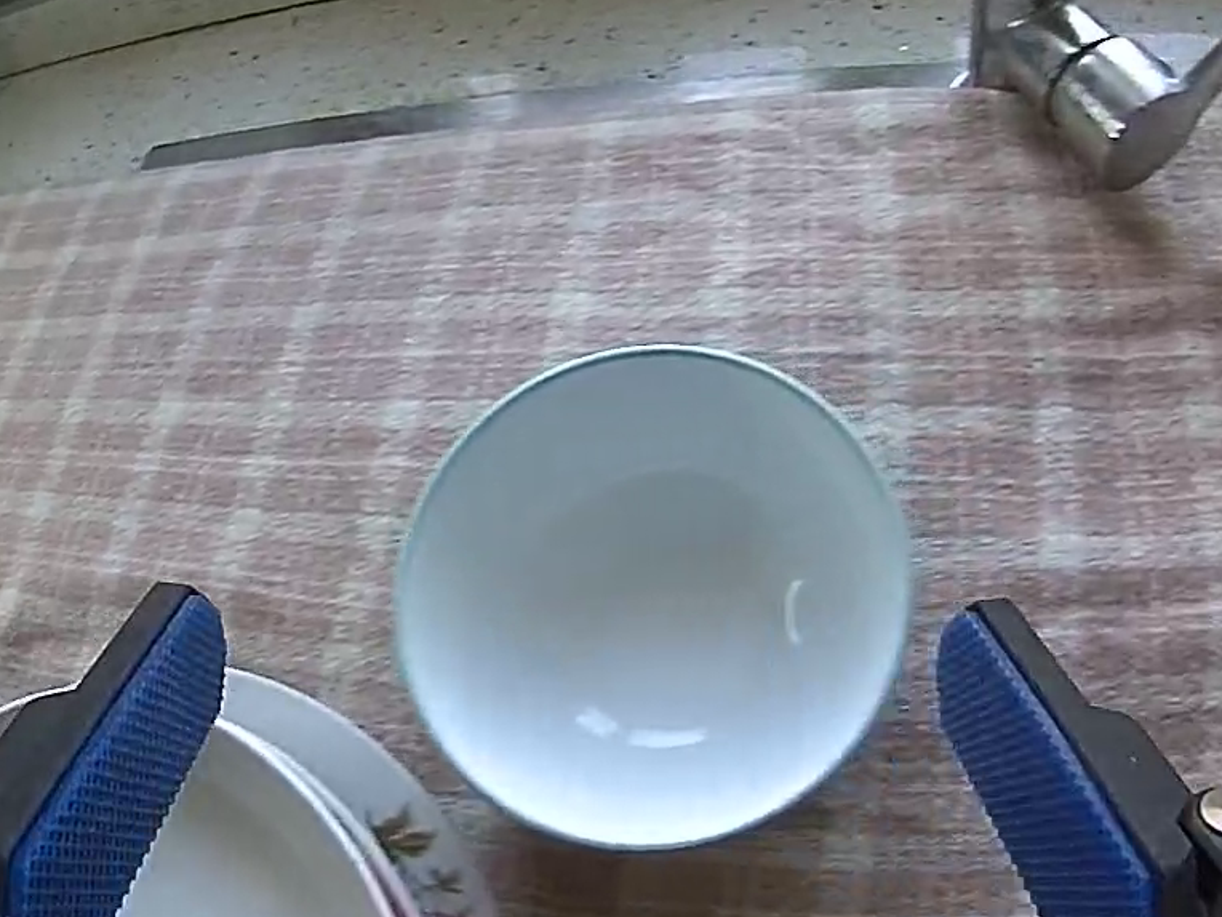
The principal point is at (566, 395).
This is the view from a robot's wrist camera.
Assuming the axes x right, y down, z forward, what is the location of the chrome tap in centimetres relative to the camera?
(15.9, -7.6, 26.2)
